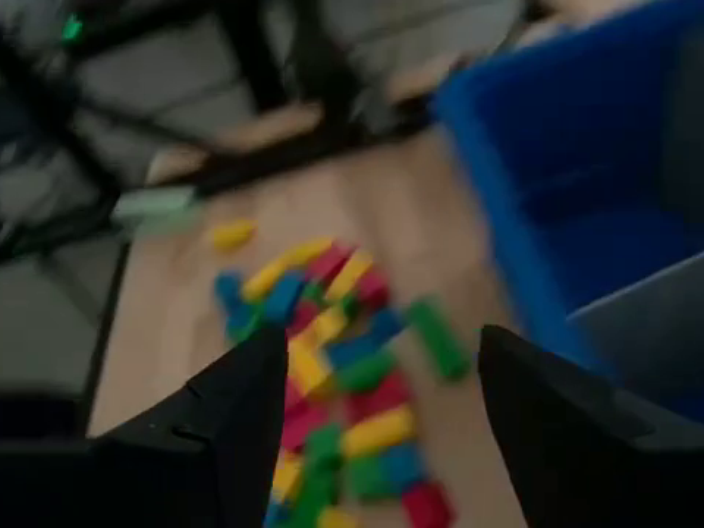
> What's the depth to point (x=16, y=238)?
Around 0.769 m.
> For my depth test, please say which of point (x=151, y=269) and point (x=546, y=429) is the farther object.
Point (x=151, y=269) is the farther one.
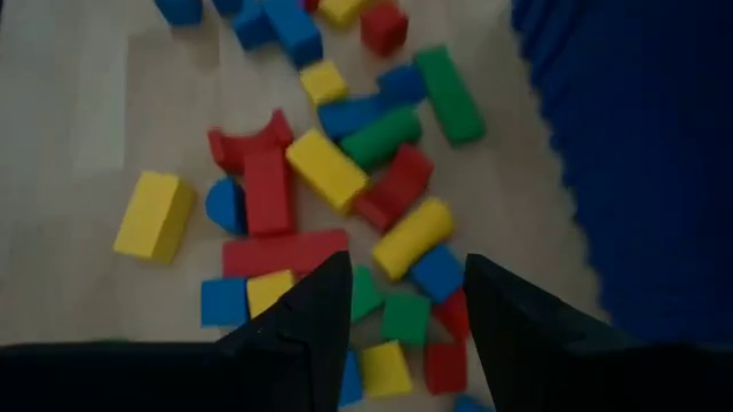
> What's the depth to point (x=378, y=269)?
Around 0.272 m.
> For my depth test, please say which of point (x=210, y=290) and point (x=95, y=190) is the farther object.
Point (x=95, y=190) is the farther one.
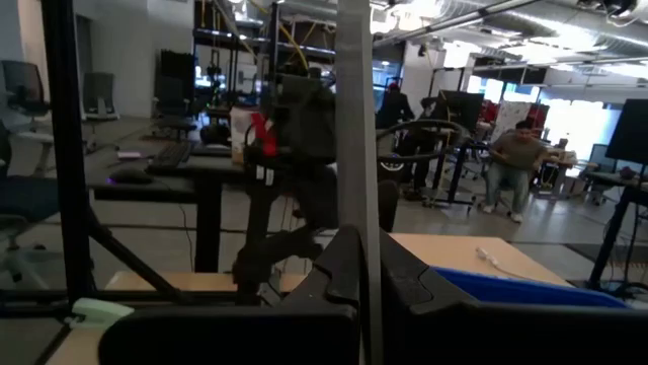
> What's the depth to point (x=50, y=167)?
Around 1.940 m.
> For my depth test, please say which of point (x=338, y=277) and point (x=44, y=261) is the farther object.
Point (x=44, y=261) is the farther one.
